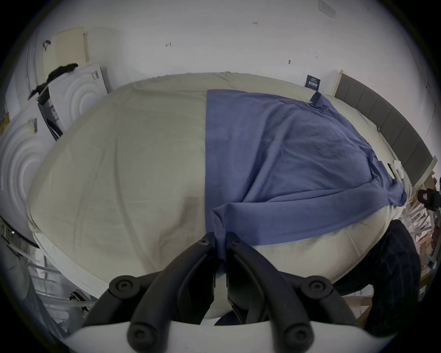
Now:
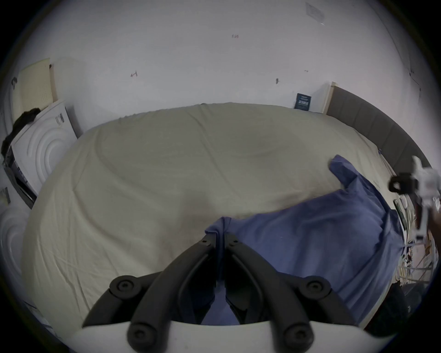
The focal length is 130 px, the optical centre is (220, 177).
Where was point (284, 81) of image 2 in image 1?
[295, 63]
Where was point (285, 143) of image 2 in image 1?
[289, 94]
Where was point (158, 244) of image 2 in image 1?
[201, 110]
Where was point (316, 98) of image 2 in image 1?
[325, 82]
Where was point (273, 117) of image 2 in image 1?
[283, 84]
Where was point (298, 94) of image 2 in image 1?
[308, 76]
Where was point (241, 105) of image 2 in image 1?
[257, 75]
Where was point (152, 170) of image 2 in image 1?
[194, 90]
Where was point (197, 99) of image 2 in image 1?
[221, 68]
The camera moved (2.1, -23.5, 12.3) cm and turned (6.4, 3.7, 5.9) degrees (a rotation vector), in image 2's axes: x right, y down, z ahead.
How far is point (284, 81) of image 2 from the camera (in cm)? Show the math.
Same point in image 1: (295, 63)
Lens distortion: too large to triangulate
Depth ~ 73.6 cm
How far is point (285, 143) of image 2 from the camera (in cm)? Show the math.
Same point in image 1: (289, 94)
Lens distortion: too large to triangulate
Depth ~ 40.2 cm
